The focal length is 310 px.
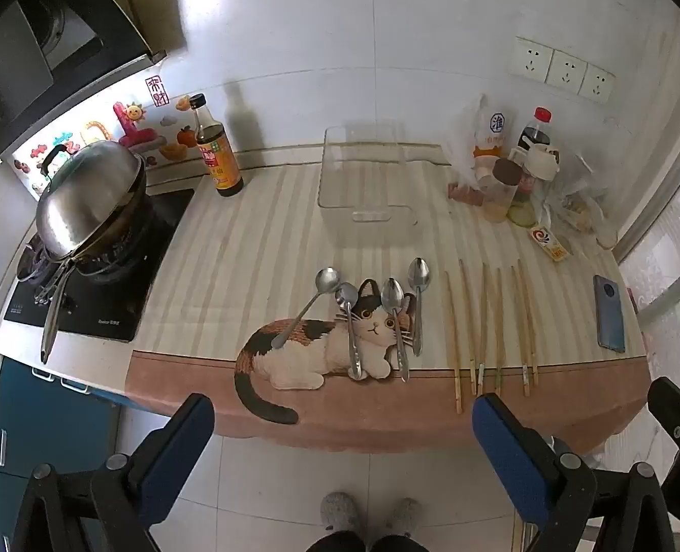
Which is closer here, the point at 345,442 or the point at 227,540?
the point at 345,442

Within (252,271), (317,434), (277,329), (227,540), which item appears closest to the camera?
(317,434)

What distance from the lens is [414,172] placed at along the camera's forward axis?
25.34 inches

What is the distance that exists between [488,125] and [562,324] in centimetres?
39.1

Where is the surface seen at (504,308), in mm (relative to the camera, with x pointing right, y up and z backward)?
(268, -49, -460)

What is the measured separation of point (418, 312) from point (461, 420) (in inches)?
6.82

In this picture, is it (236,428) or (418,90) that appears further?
(418,90)

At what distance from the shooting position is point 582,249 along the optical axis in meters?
0.515

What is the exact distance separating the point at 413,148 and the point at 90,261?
28.00 inches

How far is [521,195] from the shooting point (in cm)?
53.4

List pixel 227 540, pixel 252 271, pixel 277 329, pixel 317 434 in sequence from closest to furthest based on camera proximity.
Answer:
pixel 317 434 → pixel 277 329 → pixel 252 271 → pixel 227 540

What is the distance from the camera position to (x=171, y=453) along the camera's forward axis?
2.82 inches

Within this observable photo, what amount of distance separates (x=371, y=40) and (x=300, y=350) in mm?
546

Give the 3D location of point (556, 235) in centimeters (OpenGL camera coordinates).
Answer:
(44.2, 9.4, -53.1)

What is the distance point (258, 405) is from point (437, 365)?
0.259 metres

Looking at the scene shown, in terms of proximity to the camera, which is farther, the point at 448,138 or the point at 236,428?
the point at 448,138

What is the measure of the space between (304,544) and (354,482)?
1.063 feet

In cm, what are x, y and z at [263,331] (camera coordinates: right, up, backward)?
(-11.7, -8.4, -46.4)

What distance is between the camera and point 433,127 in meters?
0.597

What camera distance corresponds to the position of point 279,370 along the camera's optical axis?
0.427 m

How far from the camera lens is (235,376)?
16.80 inches

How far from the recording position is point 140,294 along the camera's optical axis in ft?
1.718

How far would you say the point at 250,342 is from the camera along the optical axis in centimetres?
45.6
